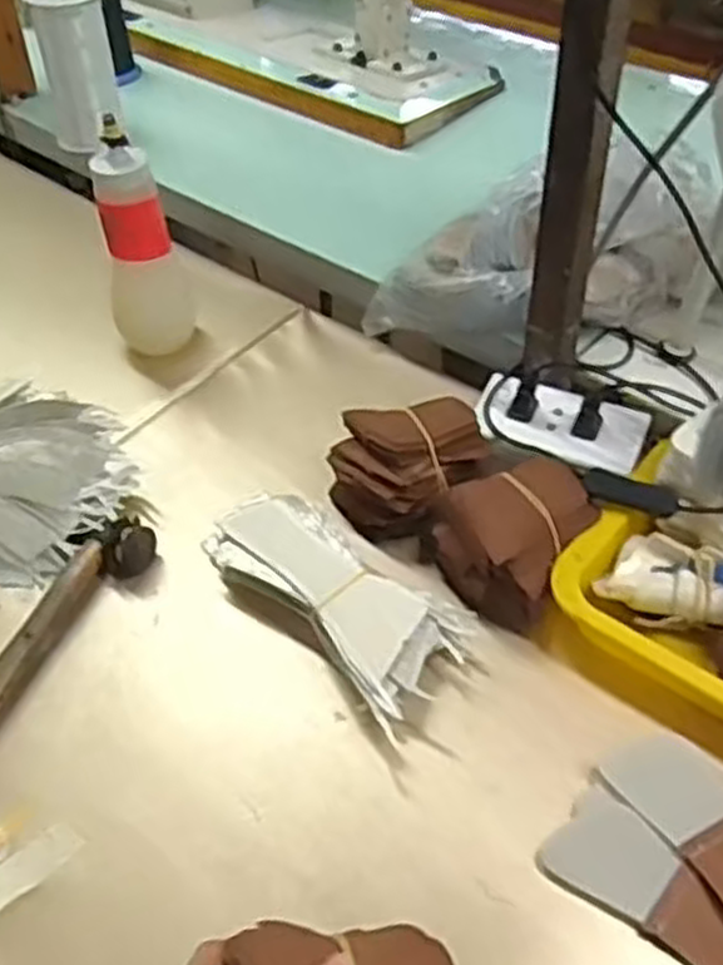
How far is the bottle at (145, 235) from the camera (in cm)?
78.9
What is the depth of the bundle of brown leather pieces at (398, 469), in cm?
67.5
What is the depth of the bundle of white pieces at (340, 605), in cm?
61.7
